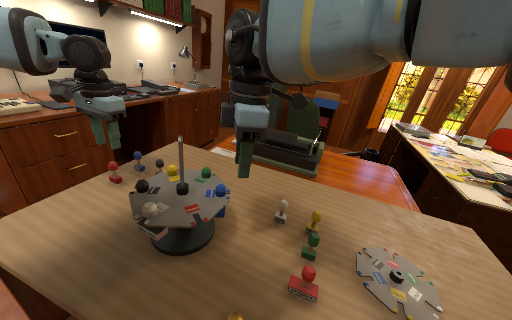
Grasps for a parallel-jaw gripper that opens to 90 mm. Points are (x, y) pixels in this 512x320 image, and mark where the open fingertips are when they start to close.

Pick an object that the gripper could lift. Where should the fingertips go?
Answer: [[294, 274], [318, 288]]

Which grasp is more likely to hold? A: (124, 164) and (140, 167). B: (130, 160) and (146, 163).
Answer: B

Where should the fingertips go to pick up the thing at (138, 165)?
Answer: [[126, 164], [149, 158]]

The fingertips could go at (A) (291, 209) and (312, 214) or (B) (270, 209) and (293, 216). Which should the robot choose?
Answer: B

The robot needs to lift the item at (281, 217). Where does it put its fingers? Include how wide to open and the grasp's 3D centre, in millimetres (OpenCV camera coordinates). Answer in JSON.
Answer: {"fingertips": [[270, 205], [293, 217]], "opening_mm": 66, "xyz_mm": [67, 132, 513]}

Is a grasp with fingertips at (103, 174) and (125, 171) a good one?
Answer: Yes

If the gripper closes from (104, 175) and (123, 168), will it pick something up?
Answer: Yes

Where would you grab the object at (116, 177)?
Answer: [[106, 177], [121, 167]]

